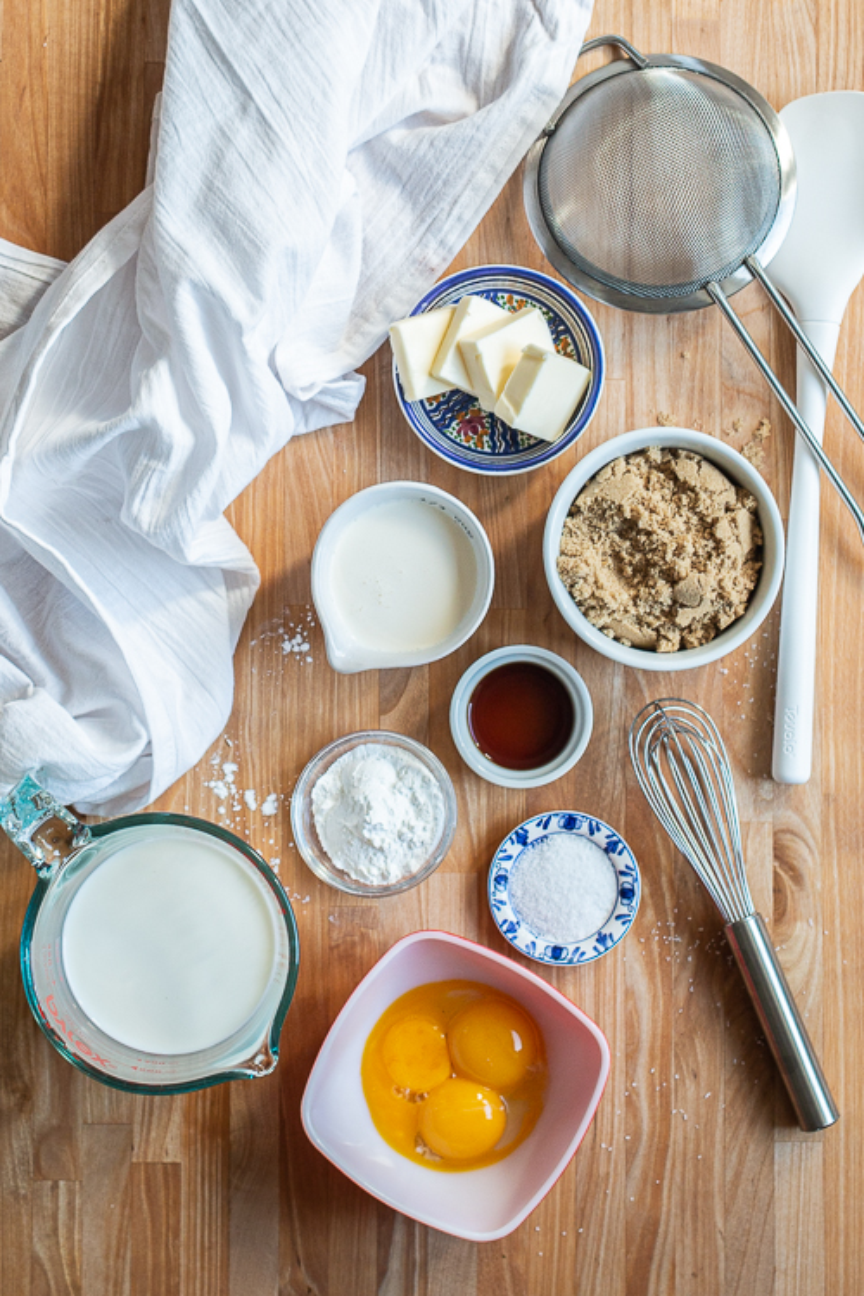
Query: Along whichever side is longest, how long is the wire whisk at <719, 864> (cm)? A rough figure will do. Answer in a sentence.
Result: It's about 20cm long.
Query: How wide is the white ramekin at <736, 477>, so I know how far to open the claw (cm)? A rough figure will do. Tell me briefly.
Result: About 10cm across.
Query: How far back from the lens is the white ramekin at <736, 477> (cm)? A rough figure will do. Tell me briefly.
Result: 52cm, roughly.
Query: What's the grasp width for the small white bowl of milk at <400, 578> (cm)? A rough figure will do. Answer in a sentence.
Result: That'd be about 8cm.
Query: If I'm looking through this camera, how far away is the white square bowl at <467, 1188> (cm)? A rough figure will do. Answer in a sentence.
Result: The camera is 53cm from the white square bowl at <467, 1188>.
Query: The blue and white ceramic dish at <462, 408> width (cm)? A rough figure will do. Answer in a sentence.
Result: It's about 9cm across.
